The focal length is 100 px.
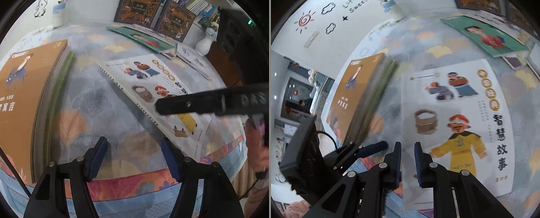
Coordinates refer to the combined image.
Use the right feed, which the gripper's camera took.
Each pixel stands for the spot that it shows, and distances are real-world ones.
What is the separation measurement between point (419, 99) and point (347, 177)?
0.149 metres

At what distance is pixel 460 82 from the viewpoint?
0.141m

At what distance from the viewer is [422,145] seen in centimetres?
14.8

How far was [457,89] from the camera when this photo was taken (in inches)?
5.55

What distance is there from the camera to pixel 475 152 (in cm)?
10.9

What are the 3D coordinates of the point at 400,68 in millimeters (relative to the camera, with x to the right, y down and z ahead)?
(-13, -112, 211)

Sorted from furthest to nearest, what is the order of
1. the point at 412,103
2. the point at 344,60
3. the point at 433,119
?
the point at 344,60 > the point at 412,103 > the point at 433,119

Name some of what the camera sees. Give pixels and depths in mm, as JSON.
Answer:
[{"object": "patterned tablecloth", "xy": [405, 60], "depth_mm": 212}, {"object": "white storybook", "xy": [456, 100], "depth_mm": 139}, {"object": "orange cover", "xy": [358, 87], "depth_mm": 200}]

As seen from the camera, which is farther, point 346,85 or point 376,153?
point 346,85

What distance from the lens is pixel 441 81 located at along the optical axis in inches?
6.21

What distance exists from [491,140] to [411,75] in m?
0.180

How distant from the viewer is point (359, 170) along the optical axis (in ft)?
0.660

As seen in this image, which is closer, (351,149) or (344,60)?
(351,149)

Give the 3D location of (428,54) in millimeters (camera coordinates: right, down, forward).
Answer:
(46, -138, 185)

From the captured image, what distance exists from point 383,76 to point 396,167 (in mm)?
177

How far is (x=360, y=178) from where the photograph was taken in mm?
67

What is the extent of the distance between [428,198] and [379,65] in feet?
0.834

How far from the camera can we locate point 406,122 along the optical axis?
6.72 inches
